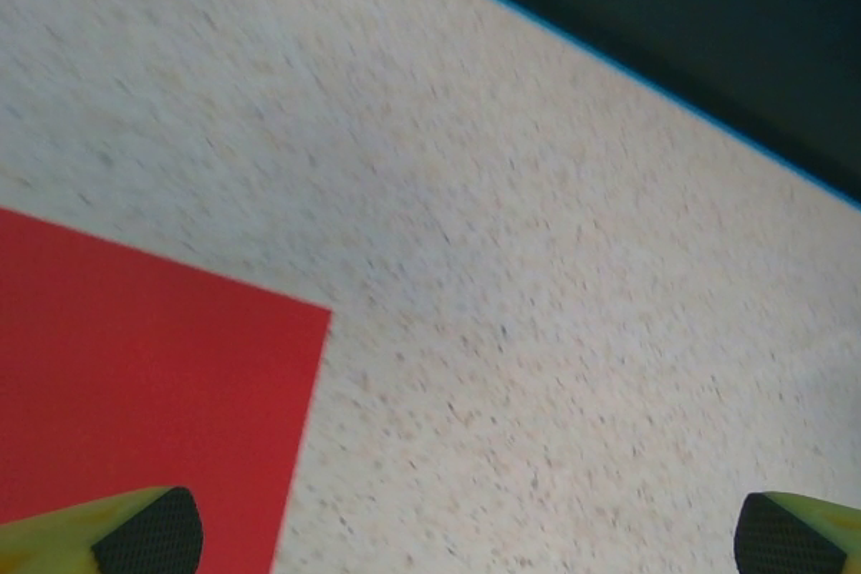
left or right the red paper seen at x=154, y=371: left
the red paper seen at x=154, y=371 z-depth (centimetres): 23
